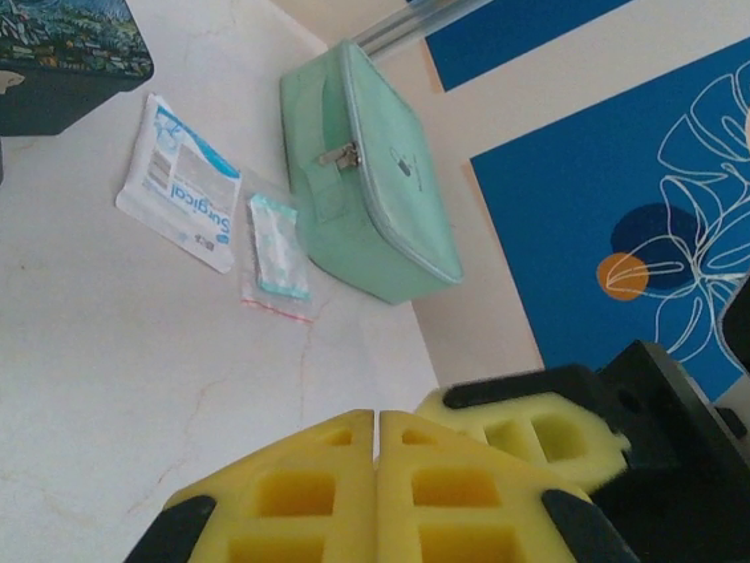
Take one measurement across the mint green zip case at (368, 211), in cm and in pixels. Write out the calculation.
True span ≈ 28.8 cm
Endpoints: (325, 54), (394, 303)
Apparent span = √((394 - 325)² + (303 - 54)²) = 258 px
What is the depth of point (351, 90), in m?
0.519
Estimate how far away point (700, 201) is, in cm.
63.8
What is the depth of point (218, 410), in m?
0.331
